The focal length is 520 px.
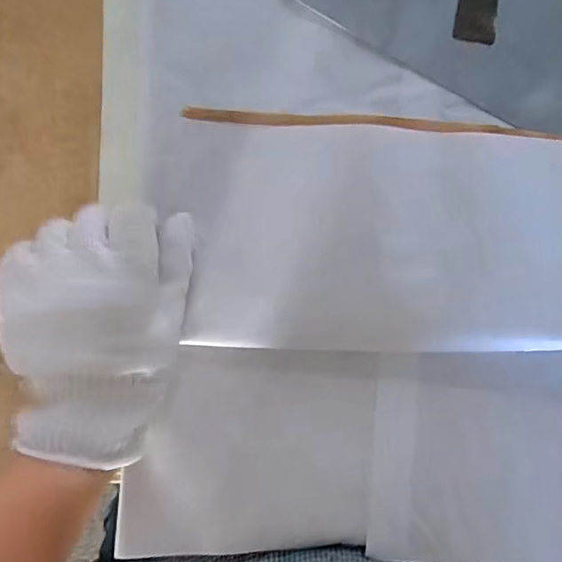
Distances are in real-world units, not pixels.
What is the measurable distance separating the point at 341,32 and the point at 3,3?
0.20m

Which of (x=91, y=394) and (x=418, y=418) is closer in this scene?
(x=91, y=394)

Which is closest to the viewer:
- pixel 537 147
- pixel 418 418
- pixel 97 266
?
pixel 97 266

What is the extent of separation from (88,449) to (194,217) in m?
0.13

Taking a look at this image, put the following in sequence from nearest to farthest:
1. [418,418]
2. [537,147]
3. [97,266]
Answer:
1. [97,266]
2. [537,147]
3. [418,418]

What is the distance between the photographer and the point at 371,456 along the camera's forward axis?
0.33 metres

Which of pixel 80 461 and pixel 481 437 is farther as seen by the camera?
pixel 481 437

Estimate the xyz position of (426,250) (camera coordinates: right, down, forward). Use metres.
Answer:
(0.087, -0.019, 0.303)

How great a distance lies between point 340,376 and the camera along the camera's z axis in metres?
0.33

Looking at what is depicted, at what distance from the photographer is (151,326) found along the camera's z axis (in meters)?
0.28

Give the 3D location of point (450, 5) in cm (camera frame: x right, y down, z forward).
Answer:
(10.4, -16.8, 29.7)

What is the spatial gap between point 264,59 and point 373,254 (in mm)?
137

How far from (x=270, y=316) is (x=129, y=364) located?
0.278 feet

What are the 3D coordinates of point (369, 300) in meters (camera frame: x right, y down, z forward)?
(0.055, 0.011, 0.314)

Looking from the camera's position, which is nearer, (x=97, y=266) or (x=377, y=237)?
(x=97, y=266)

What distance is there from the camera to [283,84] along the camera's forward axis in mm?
314

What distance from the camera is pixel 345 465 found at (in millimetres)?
332

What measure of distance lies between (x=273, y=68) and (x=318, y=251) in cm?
11.7

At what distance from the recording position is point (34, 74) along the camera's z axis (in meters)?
0.31

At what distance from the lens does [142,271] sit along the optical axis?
27.1 cm

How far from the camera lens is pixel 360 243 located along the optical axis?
30.5 centimetres

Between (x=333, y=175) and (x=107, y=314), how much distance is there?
5.68 inches

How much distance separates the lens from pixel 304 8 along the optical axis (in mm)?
301
